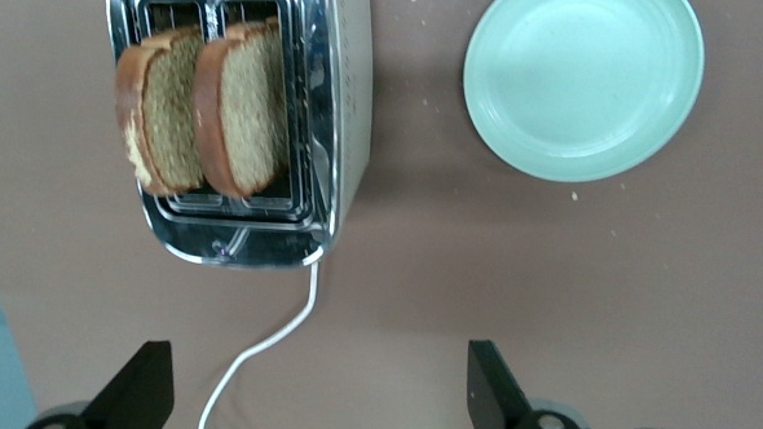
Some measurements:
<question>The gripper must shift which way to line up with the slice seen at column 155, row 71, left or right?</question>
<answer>Left, that's it.</answer>
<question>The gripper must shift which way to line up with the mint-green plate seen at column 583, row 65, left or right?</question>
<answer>Right, that's it.</answer>
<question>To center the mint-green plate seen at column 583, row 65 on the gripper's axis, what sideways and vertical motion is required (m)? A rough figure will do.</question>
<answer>The gripper should go 0.22 metres to the right and 0.12 metres up.</answer>
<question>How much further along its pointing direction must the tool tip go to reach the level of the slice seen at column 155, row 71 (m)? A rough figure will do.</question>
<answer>About 0.15 metres along the axis.</answer>
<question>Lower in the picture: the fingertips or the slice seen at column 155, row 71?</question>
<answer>The fingertips are lower in the picture.</answer>
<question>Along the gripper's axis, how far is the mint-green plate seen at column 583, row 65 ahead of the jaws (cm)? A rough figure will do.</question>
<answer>30 centimetres in the pointing direction.</answer>
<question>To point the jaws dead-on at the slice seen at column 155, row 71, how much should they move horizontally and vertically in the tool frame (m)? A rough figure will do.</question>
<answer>Aligning the claw with the slice seen at column 155, row 71 in the gripper's frame takes 0.11 metres to the left and 0.10 metres up.</answer>
